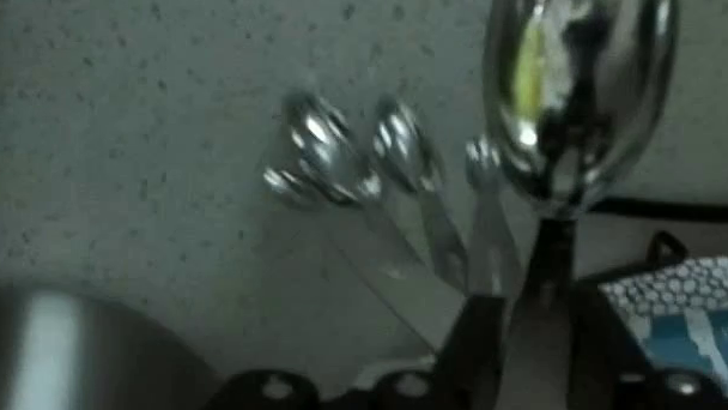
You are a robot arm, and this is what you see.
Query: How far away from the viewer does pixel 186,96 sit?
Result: 10.4 inches
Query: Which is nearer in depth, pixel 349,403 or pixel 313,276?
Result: pixel 349,403
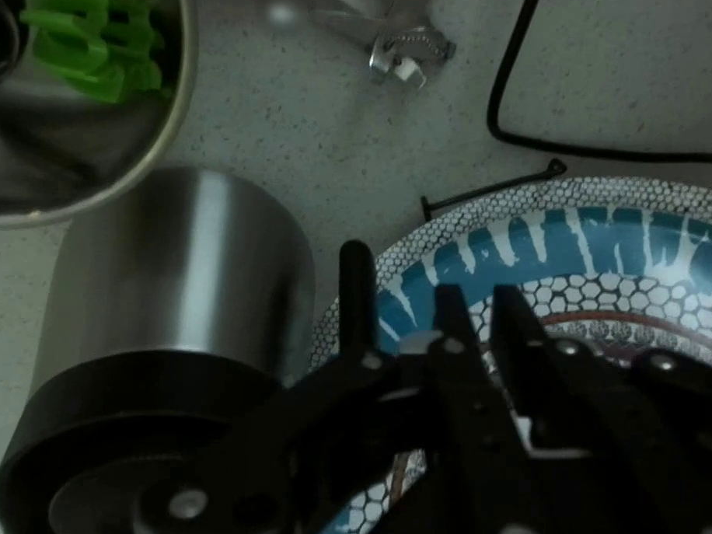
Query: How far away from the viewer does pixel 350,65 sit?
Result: 12.4 inches
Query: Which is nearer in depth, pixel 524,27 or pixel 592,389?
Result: pixel 592,389
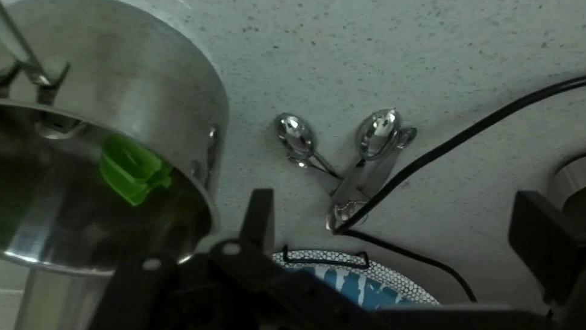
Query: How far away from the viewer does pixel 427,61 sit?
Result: 11.5 inches
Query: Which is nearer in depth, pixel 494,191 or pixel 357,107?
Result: pixel 357,107
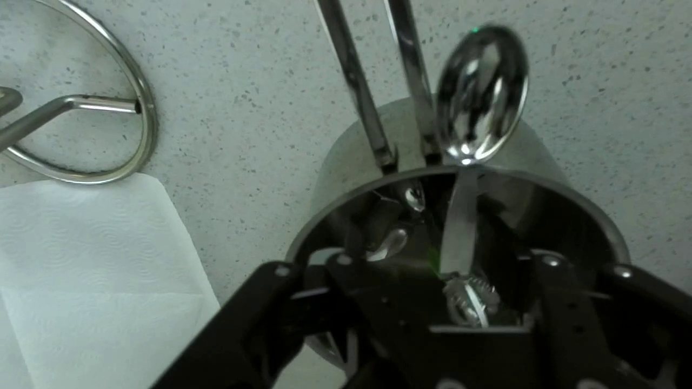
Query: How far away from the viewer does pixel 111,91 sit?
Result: 10.3 inches
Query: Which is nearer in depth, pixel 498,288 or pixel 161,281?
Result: pixel 498,288
